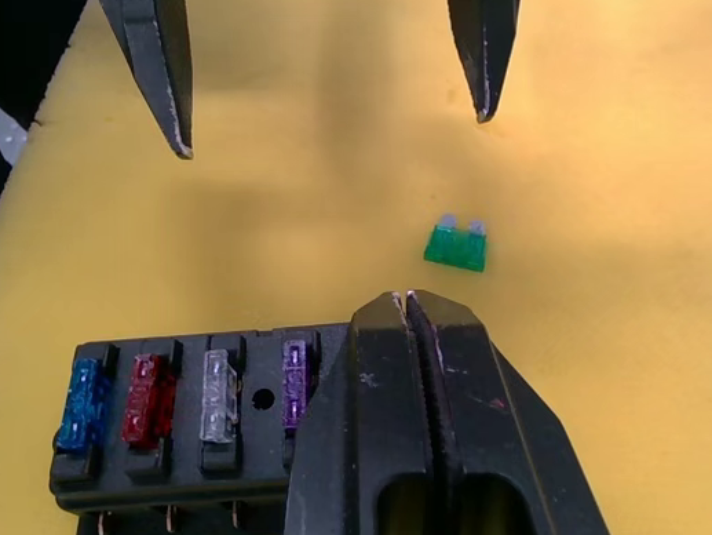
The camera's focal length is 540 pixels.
> Need the farther of point (284,261) and point (193,516) from the camera. Return JSON.
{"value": "point (284,261)"}
> What's the distance from my viewpoint to point (237,459) in centimetres? Return JSON.
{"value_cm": 11.2}
> How far away does point (142,421) sit from the point where this was shot in centimetres? Return JSON.
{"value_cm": 11.4}
> How far does point (316,108) lie from the point of view of this shot in centimetres? Return JSON.
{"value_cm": 20.0}
> Measure the straight-line distance from point (237,459) to point (193,516). (in centimetres) Return JSON.
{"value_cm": 2.3}
